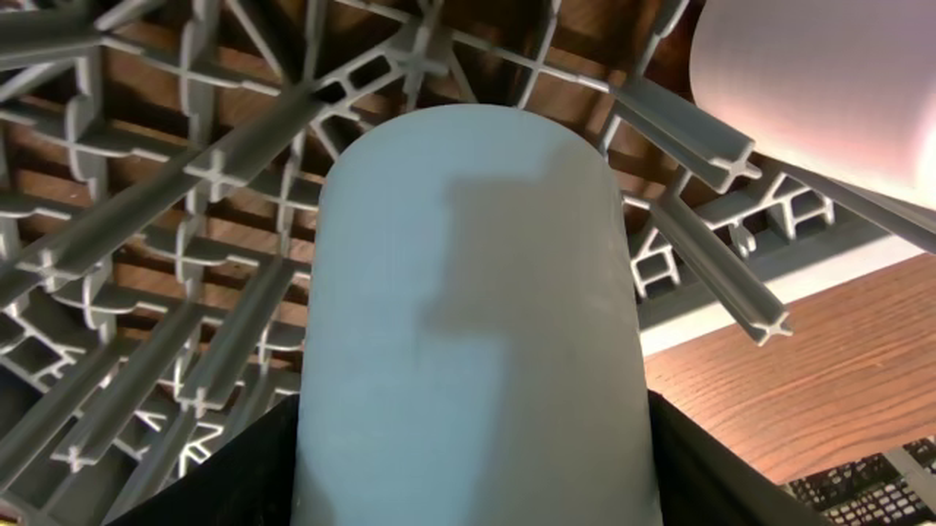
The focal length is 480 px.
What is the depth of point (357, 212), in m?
0.083
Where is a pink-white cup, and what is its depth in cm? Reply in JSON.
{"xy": [834, 88], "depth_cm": 11.3}
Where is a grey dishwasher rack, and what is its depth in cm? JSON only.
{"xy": [157, 190], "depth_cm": 15.1}
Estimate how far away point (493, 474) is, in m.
0.063
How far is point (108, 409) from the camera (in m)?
0.168
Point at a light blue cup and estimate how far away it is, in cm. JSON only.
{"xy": [468, 322], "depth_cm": 7.0}
